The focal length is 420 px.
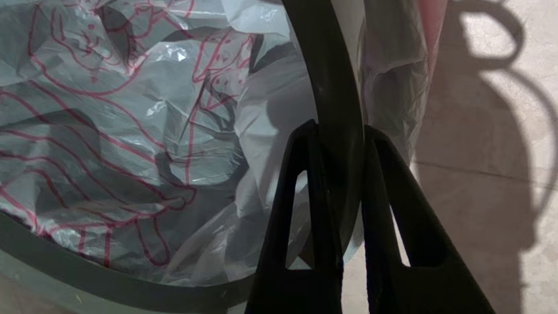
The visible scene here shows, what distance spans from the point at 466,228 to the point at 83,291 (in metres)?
0.402

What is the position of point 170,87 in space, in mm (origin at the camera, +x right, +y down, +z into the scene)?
(-63, -41, 251)

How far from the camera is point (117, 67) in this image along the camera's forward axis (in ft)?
0.799

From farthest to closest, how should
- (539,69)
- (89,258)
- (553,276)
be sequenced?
(553,276)
(539,69)
(89,258)

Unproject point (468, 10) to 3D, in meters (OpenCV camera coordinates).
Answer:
(0.166, -0.128, 0.358)

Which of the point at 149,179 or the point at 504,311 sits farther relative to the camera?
the point at 504,311

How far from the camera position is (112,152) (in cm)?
24.2

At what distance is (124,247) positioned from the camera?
0.222 m

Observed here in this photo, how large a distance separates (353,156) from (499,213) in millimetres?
404

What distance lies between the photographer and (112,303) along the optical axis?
202 mm

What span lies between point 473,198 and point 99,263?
0.379 metres

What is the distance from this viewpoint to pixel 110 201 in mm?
235

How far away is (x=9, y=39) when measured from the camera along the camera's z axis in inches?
8.93

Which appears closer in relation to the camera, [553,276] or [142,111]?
[142,111]

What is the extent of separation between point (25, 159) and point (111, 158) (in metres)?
0.043

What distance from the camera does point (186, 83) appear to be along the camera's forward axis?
252 millimetres

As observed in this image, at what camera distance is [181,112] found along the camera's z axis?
25.1 centimetres

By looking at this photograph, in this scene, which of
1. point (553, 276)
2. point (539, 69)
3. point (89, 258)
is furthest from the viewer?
point (553, 276)

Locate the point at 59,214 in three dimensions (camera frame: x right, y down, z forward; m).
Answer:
(-0.116, 0.030, 0.231)

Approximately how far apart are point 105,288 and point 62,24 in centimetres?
14.3

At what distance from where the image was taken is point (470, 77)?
38.6 cm

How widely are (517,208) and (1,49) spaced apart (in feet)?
1.535
